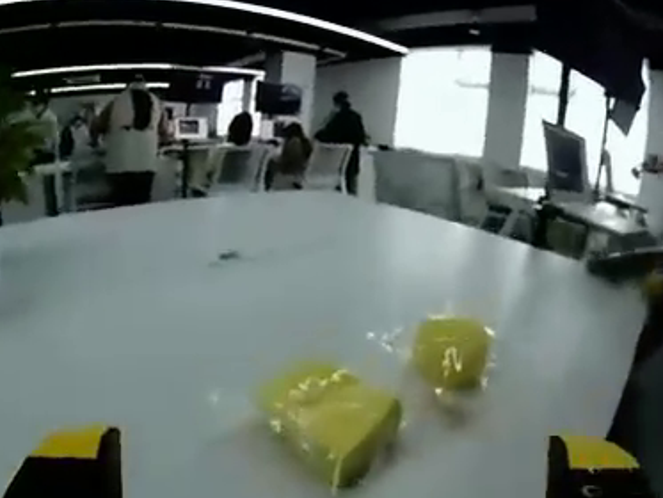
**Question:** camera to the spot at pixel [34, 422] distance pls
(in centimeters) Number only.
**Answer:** 22

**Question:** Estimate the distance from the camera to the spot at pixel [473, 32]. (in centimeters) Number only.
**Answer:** 413

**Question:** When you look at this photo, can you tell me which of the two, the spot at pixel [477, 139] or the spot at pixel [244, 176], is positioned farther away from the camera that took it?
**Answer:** spot at pixel [477, 139]

